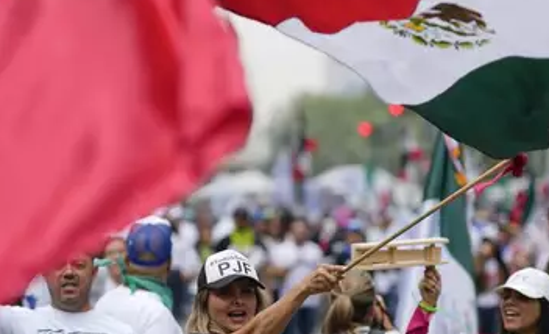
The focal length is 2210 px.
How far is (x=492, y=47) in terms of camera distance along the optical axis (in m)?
7.98

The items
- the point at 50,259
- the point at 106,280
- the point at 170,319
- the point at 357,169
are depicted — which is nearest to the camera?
the point at 50,259

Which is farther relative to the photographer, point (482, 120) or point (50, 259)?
point (482, 120)

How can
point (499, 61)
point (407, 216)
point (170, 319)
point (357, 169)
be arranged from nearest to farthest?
point (499, 61), point (170, 319), point (407, 216), point (357, 169)

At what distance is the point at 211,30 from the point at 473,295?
898 cm

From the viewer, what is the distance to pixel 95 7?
491 centimetres

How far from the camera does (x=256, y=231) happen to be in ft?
97.9

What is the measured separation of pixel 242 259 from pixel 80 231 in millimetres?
3391

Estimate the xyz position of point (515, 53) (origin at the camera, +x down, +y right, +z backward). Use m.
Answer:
(-0.41, 0.86, -7.94)

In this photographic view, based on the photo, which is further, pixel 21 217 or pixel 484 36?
pixel 484 36

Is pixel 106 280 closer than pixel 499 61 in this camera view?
No

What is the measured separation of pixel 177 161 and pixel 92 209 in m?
0.23

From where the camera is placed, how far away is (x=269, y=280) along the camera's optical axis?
26680mm

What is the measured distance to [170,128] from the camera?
190 inches

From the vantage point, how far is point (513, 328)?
9602mm

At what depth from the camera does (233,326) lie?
26.0 feet

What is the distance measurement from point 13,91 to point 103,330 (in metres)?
4.00

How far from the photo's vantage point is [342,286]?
35.4 ft

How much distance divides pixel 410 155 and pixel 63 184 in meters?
37.0

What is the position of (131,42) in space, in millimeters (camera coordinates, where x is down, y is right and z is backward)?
(-272, -312, -4832)

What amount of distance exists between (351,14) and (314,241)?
21455 mm

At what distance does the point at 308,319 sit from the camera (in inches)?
981

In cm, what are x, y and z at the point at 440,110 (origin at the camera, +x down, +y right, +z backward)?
(-21, 61, -813)
